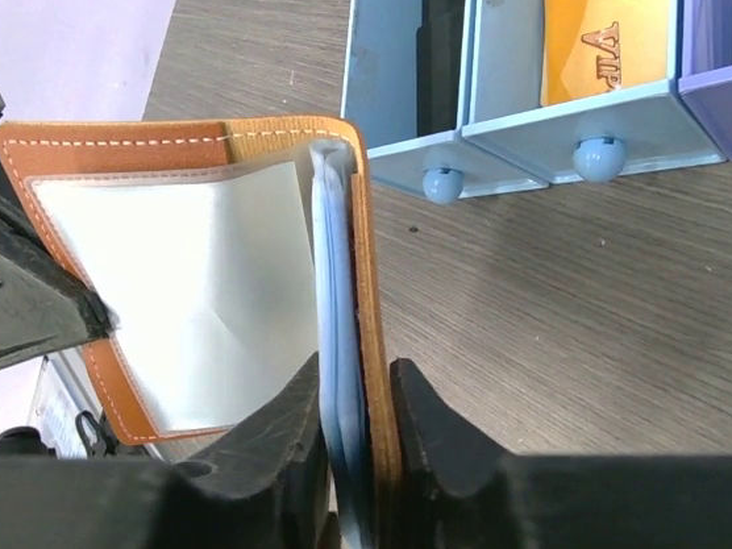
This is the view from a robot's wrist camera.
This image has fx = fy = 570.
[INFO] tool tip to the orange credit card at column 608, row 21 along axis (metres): 0.157
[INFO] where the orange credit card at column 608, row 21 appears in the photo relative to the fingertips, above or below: above
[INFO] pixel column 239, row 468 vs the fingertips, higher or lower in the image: lower
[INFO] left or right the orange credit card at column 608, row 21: right
